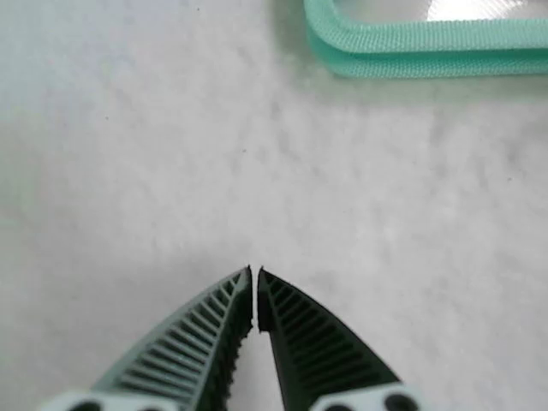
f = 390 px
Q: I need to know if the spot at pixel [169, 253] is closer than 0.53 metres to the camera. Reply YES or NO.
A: YES
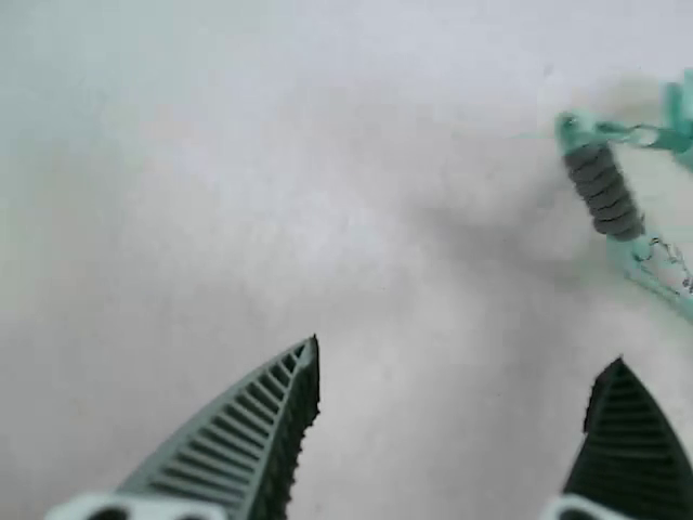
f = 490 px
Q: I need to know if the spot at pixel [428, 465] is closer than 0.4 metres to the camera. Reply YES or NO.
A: YES
